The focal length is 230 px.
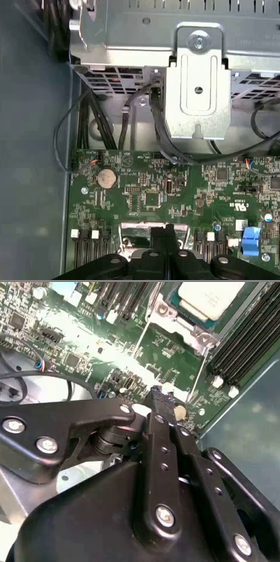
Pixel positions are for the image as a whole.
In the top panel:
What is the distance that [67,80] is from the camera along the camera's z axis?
23.5cm

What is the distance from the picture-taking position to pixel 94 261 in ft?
0.338

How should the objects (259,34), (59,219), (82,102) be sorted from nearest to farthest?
(259,34), (59,219), (82,102)

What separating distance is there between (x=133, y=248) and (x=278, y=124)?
21.0 centimetres

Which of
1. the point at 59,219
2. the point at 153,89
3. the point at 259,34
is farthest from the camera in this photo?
the point at 59,219

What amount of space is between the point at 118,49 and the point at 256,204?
207 mm

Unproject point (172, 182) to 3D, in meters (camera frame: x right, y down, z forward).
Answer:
(0.035, 0.045, 0.245)

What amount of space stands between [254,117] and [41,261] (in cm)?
24.4

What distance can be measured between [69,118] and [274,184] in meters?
0.228

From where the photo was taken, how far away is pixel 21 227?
0.163m

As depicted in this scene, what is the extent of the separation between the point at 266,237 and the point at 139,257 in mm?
191

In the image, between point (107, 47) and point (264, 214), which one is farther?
point (264, 214)

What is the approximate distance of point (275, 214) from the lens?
0.779 feet

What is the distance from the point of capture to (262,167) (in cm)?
24.2

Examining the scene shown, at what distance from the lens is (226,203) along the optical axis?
0.240 metres

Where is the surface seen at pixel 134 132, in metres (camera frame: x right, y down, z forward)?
(-0.005, -0.008, 0.252)

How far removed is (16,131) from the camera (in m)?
0.147

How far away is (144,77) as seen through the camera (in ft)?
0.617

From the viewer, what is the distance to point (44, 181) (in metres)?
0.196

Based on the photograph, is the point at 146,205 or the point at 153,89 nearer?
the point at 153,89

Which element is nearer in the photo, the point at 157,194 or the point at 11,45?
the point at 11,45

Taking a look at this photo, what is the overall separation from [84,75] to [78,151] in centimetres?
9.2

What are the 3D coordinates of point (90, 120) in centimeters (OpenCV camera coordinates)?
(-5.4, -2.2, 25.6)
